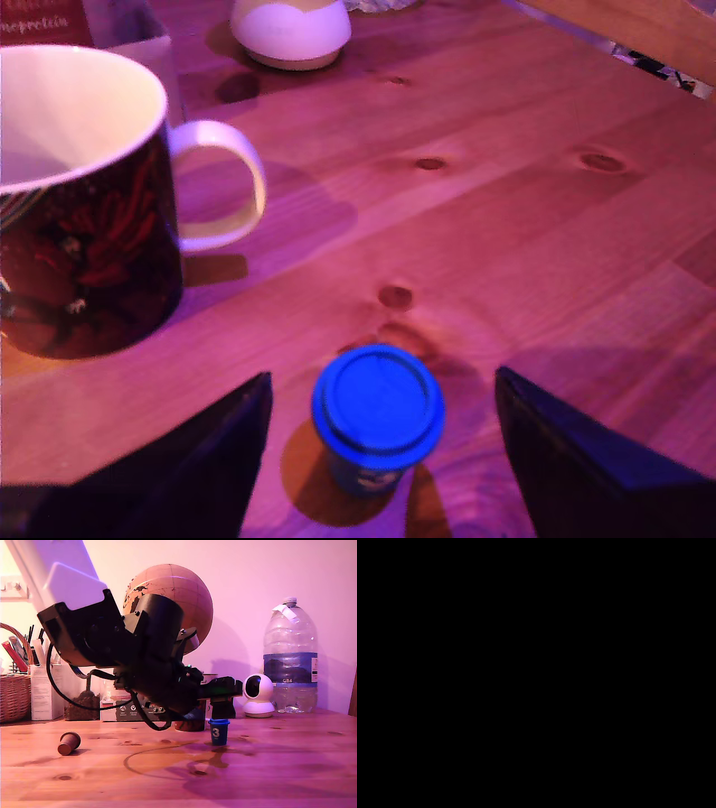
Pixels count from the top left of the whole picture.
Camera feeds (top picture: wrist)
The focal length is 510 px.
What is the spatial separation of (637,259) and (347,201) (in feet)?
0.472

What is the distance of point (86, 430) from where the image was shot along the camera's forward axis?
0.535 feet

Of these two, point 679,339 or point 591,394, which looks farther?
point 679,339

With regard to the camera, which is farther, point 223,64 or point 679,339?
point 223,64

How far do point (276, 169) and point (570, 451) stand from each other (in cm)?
21.4

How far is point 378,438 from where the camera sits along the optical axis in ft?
0.417

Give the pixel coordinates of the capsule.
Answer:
[377, 412]

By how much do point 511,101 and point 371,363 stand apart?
0.270 meters

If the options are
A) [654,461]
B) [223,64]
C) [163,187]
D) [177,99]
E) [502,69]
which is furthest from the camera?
[502,69]

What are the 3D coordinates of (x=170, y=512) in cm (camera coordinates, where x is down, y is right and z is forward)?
(3.9, -3.0, 8.3)

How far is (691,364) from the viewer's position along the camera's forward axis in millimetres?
206

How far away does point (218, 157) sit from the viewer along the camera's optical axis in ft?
0.889

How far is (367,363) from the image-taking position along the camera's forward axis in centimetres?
14.2

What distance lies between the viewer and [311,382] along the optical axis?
0.183 m

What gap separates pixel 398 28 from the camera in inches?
16.38

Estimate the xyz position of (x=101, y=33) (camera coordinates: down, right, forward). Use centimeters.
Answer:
(-10.4, -11.2, 22.5)

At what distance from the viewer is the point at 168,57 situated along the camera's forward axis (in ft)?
0.809

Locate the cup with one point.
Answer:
(78, 207)

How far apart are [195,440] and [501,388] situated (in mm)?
72
